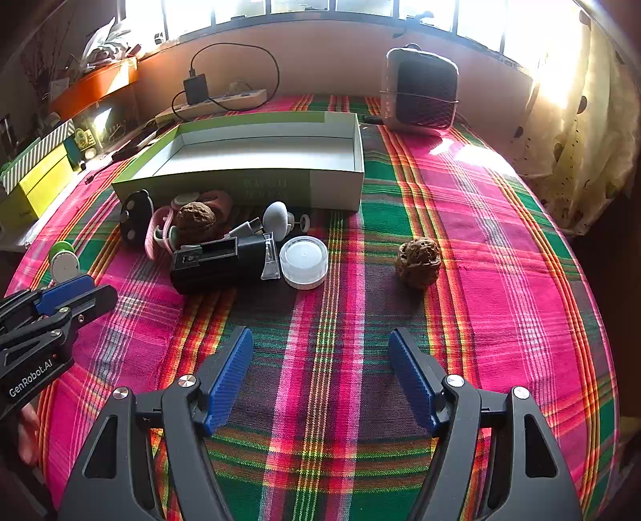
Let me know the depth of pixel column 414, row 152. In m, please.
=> The depth is 0.264 m.
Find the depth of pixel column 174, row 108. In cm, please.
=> 40.7 cm or so.
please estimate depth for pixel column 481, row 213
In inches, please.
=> I'd say 7.6 in.
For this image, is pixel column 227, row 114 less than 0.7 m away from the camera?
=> yes
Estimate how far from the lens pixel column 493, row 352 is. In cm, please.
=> 11.3 cm, roughly.
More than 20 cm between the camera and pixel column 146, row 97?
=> yes
